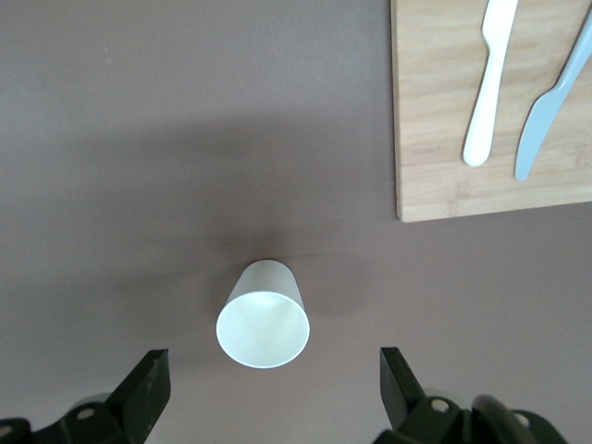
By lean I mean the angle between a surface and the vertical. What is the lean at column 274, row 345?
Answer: About 18 degrees
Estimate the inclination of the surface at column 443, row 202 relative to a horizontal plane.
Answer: About 1 degree
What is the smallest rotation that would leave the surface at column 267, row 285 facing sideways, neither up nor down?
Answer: About 7 degrees
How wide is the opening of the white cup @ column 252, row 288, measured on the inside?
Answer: About 2.7 inches
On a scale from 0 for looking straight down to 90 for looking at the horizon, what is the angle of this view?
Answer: About 19 degrees
